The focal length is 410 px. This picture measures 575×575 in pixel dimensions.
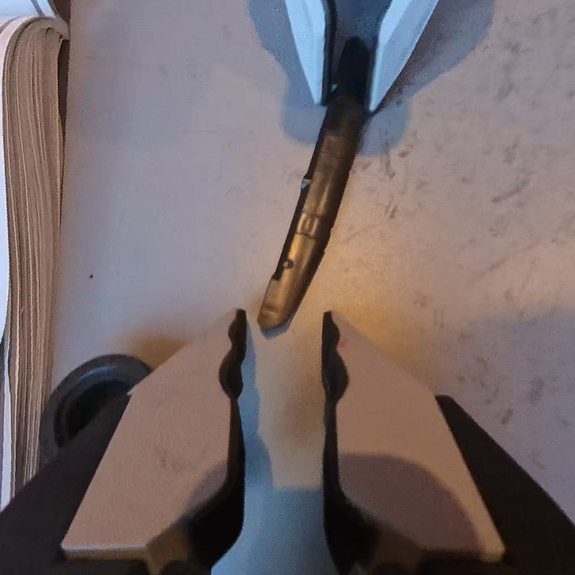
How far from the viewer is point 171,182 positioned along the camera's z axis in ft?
0.574

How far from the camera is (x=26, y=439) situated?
14.5 cm

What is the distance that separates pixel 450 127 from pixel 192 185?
4.04 inches

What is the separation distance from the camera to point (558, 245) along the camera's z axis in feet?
0.500

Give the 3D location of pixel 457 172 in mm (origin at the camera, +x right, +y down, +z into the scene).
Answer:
(64, -41, 163)

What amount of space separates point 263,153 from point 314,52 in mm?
38

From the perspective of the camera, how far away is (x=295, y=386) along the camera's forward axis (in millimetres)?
150

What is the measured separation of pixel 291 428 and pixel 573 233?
0.410 ft

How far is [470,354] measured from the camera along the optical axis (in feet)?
0.480

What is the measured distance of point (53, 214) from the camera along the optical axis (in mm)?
172

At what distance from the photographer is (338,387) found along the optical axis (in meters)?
0.100

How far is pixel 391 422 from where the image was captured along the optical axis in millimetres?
83

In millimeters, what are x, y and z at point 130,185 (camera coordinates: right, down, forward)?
(-65, -40, 177)

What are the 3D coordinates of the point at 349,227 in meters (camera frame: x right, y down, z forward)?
(0.024, -0.021, 0.163)

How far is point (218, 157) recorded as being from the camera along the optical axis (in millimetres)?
175
